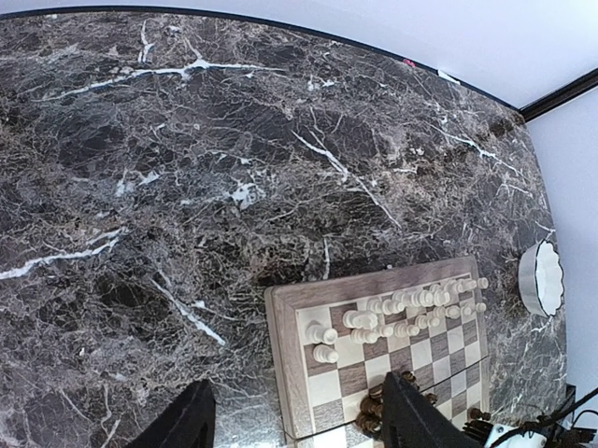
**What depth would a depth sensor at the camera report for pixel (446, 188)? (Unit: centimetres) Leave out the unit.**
42.4

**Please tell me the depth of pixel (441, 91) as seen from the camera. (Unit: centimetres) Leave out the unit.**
48.5

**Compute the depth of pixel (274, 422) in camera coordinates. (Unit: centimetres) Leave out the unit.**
26.6

